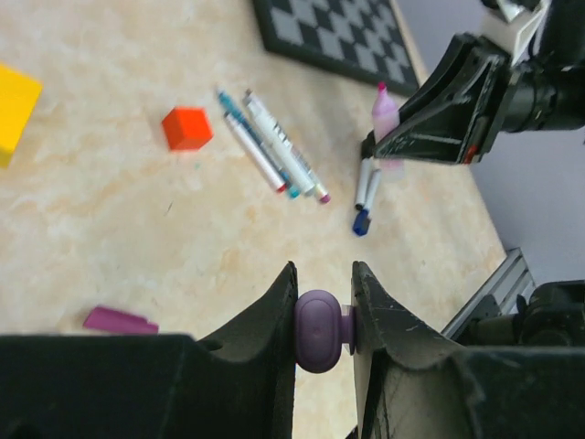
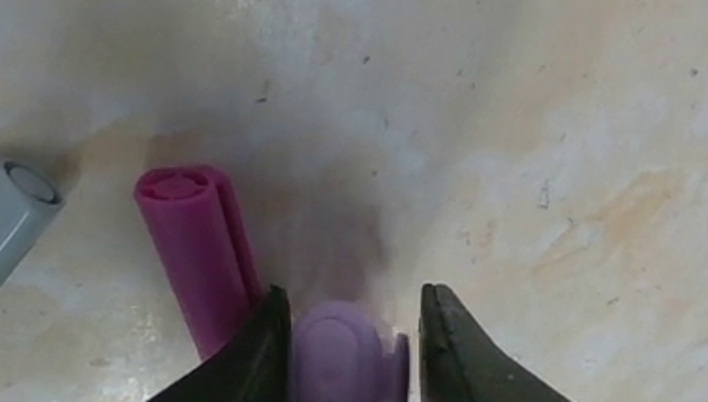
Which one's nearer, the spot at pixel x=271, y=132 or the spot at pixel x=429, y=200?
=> It looks like the spot at pixel x=271, y=132 is nearer.
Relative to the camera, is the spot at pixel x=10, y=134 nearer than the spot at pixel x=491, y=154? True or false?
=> True
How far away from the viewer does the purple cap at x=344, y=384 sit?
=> Its depth is about 12.9 cm.
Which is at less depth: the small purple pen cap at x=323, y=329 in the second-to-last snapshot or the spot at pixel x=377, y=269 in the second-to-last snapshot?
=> I'd say the small purple pen cap at x=323, y=329 in the second-to-last snapshot.
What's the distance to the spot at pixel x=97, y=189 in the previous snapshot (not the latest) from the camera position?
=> The depth is 27.1 cm.
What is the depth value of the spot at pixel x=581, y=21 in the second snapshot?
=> Close to 14.6 cm.
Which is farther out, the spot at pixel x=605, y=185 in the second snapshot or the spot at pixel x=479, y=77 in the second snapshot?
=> The spot at pixel x=605, y=185 in the second snapshot is further.
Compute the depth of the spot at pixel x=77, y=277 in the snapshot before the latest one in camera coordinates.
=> That's 24.6 cm.
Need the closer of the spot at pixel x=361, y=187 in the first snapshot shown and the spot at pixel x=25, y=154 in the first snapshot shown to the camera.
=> It looks like the spot at pixel x=25, y=154 in the first snapshot shown is nearer.
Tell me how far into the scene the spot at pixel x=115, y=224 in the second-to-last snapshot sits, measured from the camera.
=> Close to 27.1 cm.
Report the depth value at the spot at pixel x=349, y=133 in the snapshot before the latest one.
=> It's 48.4 cm away.
